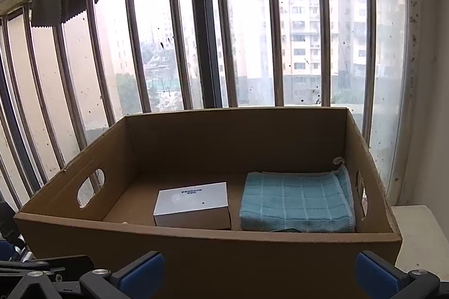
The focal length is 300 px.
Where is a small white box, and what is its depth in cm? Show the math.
Location: (195, 206)
Edges: (153, 213), (228, 205)
Size in pixels = √((228 - 153)² + (213 - 205)²) = 75 px
True size ≈ 9.9 cm
Distance = focal length × true size / size in pixels = 300 × 9.9 / 75 = 39.6 cm
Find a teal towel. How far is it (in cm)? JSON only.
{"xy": [304, 202], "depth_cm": 40.3}
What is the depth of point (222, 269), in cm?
22.4
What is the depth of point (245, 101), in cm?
76.2
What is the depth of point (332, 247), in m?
0.196
